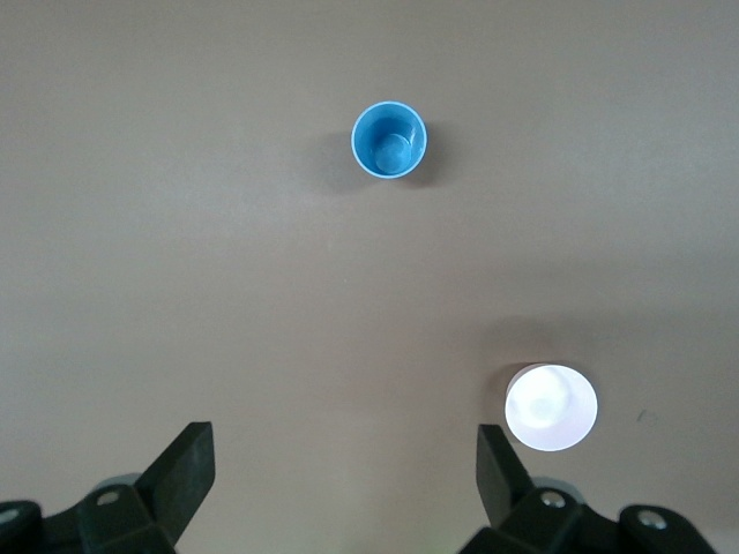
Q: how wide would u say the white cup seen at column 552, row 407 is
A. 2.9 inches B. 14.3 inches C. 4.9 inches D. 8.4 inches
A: C
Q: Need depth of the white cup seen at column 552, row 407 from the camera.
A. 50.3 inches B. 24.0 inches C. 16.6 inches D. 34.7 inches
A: B
